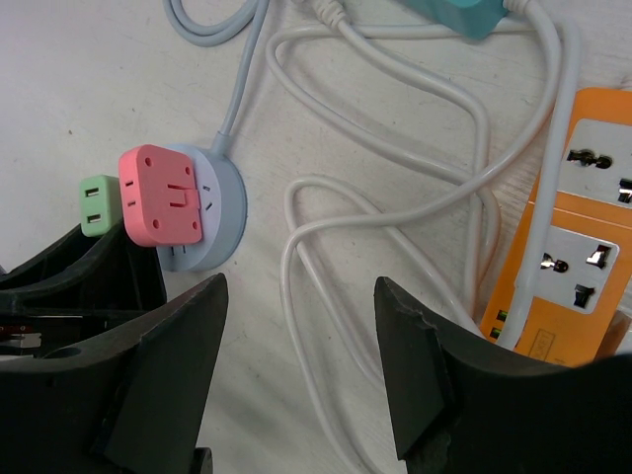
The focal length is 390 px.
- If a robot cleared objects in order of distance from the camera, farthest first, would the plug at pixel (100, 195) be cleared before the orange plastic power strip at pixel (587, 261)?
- Yes.
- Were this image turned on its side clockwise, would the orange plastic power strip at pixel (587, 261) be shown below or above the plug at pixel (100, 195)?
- Below.
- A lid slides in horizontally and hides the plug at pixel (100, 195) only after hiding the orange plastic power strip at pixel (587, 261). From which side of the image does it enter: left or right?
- Right.
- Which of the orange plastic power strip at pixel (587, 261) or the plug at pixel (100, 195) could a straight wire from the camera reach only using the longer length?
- The plug.
